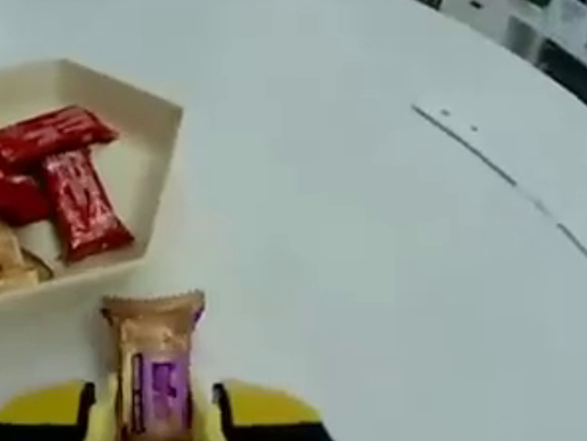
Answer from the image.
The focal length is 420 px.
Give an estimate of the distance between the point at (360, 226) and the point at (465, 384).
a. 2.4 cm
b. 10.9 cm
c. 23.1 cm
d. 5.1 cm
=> b.
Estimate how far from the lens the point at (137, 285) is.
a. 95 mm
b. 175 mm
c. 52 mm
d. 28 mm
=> b.
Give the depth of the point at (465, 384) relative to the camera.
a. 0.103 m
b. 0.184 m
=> b.
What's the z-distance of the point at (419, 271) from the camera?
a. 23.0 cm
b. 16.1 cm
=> a.
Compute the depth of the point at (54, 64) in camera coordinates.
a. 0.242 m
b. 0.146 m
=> a.
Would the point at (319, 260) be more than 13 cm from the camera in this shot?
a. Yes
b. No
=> a.
